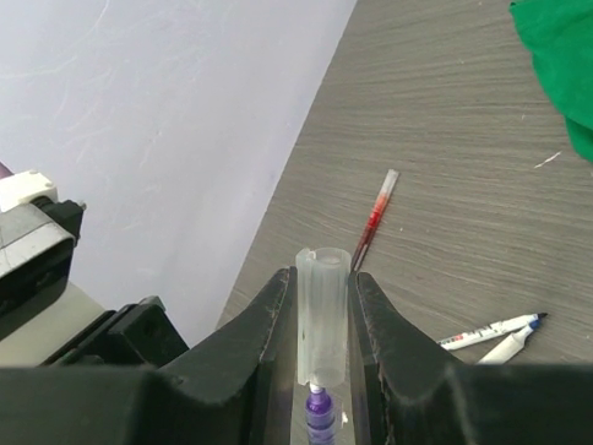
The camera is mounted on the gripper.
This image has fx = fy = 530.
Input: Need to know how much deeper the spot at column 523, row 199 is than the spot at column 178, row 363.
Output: Around 329 mm
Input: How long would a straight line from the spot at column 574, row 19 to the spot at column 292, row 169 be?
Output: Around 427 mm
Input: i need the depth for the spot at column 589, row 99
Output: Around 363 mm
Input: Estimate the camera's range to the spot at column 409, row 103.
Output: Around 586 mm
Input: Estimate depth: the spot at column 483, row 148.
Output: Around 470 mm
